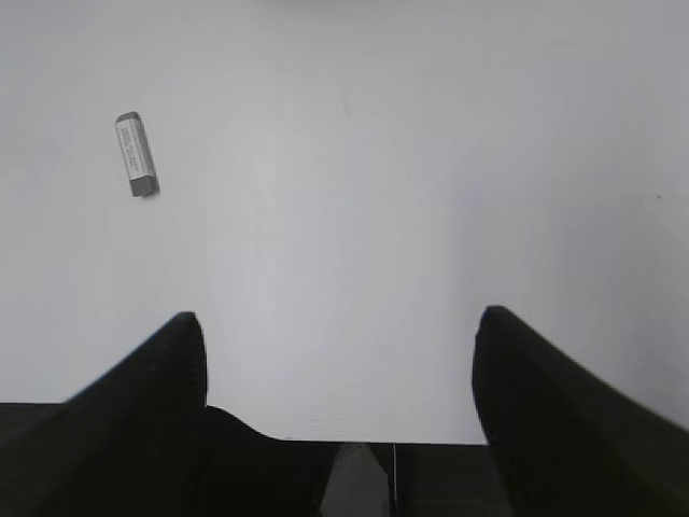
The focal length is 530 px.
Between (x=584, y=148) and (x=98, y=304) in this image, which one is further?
(x=98, y=304)

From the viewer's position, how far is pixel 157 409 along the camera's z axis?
0.304ft

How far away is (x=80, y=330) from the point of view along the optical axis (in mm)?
401

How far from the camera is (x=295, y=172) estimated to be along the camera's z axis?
1.252 feet

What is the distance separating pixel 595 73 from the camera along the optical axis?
1.171 ft

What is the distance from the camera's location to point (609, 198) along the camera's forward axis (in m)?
0.353

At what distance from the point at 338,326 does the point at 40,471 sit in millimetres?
314

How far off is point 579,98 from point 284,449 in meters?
0.321

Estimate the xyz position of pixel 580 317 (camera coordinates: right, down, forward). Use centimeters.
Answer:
(15.6, 5.2, 35.4)

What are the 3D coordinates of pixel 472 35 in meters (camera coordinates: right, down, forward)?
(0.087, -0.141, 0.369)

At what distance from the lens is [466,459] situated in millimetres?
368

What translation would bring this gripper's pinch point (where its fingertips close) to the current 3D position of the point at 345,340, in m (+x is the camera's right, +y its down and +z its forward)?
(0.000, 0.047, 0.252)

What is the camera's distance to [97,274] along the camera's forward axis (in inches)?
15.74

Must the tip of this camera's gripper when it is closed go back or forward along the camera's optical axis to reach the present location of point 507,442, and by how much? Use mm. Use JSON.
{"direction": "back", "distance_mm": 19}

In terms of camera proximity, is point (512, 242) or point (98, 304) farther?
point (98, 304)

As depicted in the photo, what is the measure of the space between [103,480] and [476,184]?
324 millimetres

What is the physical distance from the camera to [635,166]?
1.154 ft

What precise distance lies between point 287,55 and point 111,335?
245mm

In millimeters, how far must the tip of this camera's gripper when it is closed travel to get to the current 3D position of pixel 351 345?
257

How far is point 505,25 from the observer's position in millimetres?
366

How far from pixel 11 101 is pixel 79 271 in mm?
144

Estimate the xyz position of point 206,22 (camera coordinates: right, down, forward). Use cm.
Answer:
(-10.4, -16.1, 39.4)

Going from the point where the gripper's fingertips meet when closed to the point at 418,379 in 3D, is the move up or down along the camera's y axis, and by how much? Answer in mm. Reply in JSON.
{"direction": "down", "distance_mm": 72}

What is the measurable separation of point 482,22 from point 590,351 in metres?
0.235
